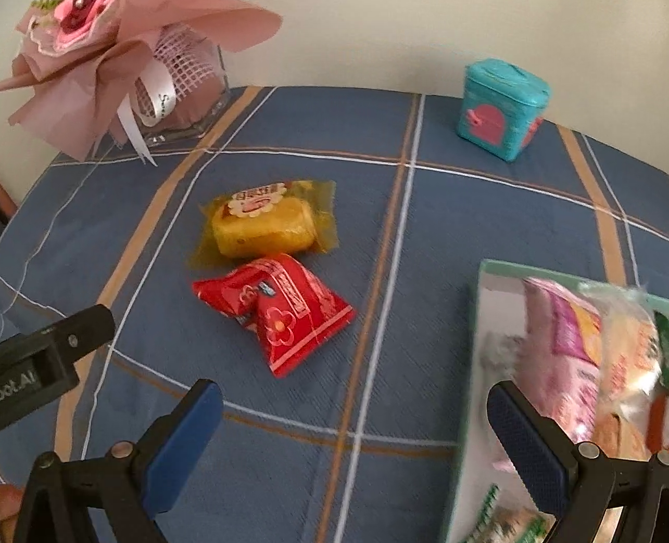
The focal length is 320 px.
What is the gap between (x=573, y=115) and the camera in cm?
30.8

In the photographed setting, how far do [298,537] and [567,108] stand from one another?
1.747 ft

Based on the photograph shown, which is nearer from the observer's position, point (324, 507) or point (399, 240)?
point (324, 507)

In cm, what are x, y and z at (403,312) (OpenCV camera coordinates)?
(4.5, 2.7, 20.8)

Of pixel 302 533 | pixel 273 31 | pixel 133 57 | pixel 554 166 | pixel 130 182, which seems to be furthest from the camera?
pixel 130 182

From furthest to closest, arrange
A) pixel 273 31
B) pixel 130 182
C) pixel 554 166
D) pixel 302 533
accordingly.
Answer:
1. pixel 130 182
2. pixel 554 166
3. pixel 273 31
4. pixel 302 533

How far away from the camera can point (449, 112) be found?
0.34 meters

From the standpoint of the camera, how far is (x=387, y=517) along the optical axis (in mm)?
141

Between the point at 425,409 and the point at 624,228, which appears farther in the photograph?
the point at 624,228

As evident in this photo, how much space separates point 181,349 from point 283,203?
0.408 ft

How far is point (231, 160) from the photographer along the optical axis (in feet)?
1.00

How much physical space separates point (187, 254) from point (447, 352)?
21.4cm

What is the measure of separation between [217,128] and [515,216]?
1.127ft

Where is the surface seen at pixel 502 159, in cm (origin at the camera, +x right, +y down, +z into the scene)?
(17.1, -11.8, 28.5)

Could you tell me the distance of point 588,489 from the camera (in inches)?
1.65

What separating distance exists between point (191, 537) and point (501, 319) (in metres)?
0.25

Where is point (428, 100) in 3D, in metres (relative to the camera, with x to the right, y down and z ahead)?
(0.115, -0.219, 0.353)

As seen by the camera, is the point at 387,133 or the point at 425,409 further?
the point at 387,133

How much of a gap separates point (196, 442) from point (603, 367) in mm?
209

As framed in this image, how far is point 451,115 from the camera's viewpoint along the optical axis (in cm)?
33.2

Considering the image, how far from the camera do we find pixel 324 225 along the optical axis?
0.709ft

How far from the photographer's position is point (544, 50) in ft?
0.85

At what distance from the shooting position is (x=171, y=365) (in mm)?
199
